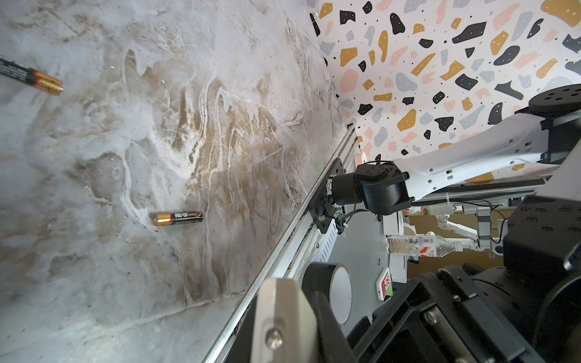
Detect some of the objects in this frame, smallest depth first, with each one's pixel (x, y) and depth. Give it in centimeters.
1. black and copper battery: [162, 219], 18.2 cm
2. black tape roll: [333, 280], 32.1 cm
3. clear plastic bottle: [418, 245], 73.0 cm

